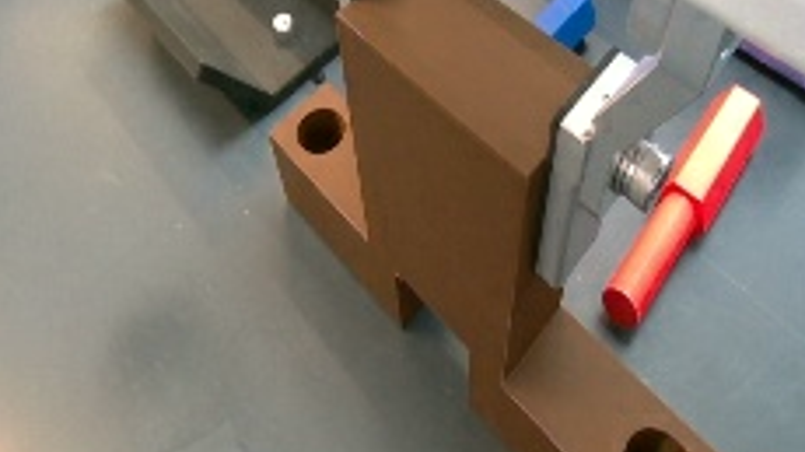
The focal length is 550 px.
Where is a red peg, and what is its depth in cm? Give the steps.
Location: (726, 138)
Endpoints: (618, 324), (749, 96)
Apparent size = √((749 - 618)² + (324 - 96)²) = 263 px
Actual size ≈ 9.7 cm
Distance from the camera = focal length × actual size / apparent size = 550 × 9.7 / 263 = 20.3 cm
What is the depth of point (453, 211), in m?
0.136
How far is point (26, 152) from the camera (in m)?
0.257
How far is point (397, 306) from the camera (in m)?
0.201
